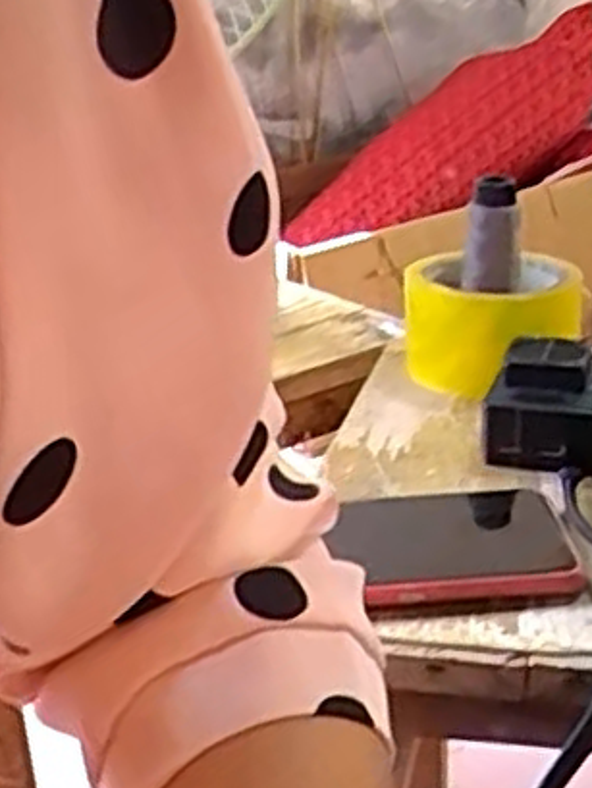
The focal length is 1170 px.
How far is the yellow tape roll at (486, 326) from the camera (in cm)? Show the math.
Opposite edges: (403, 320), (585, 320)
True size ≈ 10.0 cm
Size in the image = 585 − 403 = 182 px
Depth = focal length × true size / size in the image = 1170 × 10.0 / 182 = 64.3 cm
